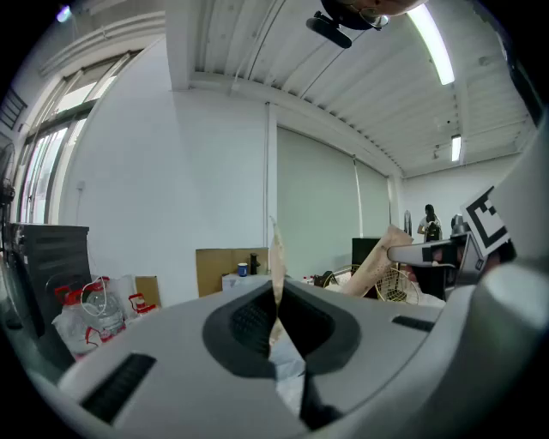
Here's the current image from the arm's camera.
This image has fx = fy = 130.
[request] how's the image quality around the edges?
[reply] it's a wide fisheye view with dark, curved corners and a bit of softness.
[request] Which of the small blue cup near (243, 269) and the surface at (247, 255) is at the front, depth-wise?
[reply] small blue cup near (243, 269)
[request] Which one is closer up, the surface at (297, 213) or the surface at (359, 218)?
[reply] surface at (297, 213)
[request] How far from the camera would you say the surface at (244, 255) is (feet)?
[reply] 3.5
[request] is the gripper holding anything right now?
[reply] it looks like a thin, pale, pointed strip is between the dark jaws, but it's hard to tell what it is.
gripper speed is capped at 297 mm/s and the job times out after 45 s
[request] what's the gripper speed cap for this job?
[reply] the gripper speed is capped at 297 mm/s.
[request] Measured from the camera, is the surface at (359, 170) farther than the spot near (231, 282)?
[reply] yep
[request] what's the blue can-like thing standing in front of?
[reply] a brown cardboard-like panel
